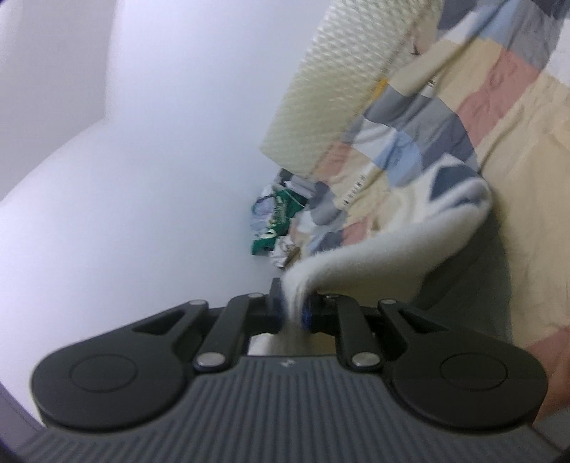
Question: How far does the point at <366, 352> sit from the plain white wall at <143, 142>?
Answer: 201 centimetres.

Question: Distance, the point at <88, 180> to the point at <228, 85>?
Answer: 112 centimetres.

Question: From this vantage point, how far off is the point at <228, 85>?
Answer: 138 centimetres.

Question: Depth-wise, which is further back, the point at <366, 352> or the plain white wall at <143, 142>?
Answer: The plain white wall at <143, 142>.

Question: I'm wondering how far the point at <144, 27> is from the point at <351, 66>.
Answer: 134 centimetres.

